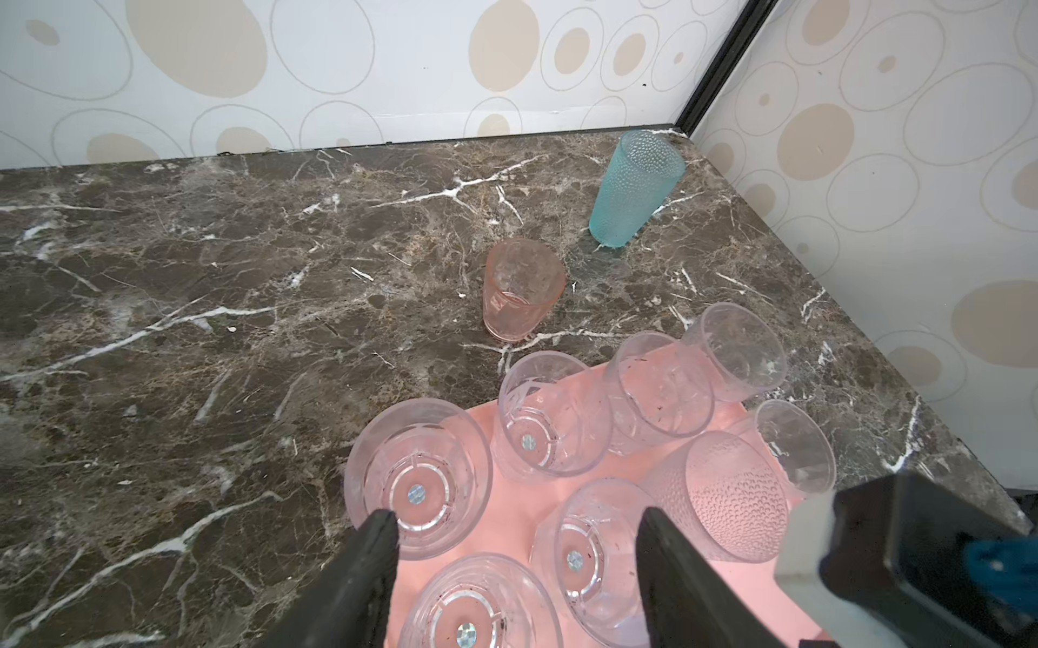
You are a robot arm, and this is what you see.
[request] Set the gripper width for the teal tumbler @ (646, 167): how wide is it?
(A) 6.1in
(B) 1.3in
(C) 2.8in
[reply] (C) 2.8in
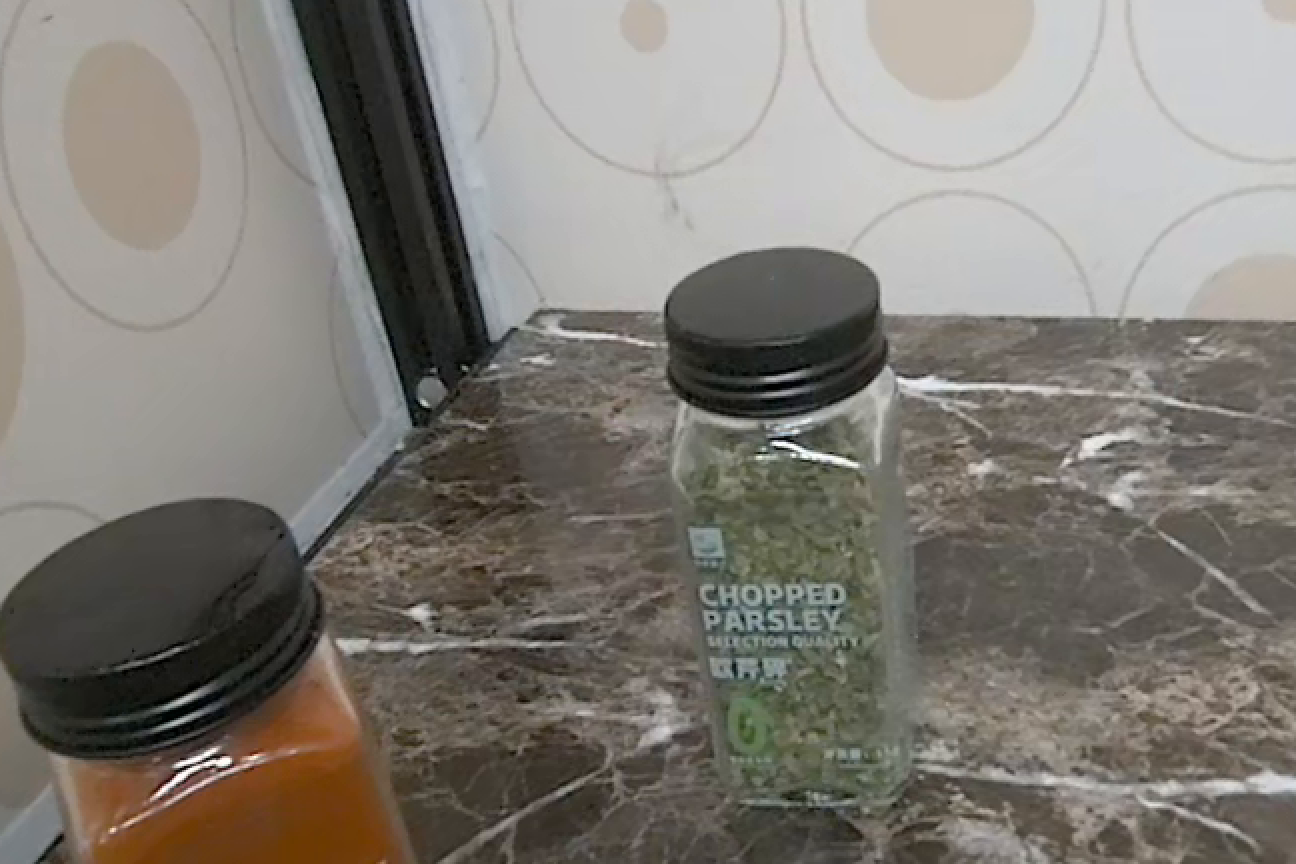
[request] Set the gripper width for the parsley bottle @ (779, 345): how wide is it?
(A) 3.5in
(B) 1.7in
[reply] (B) 1.7in
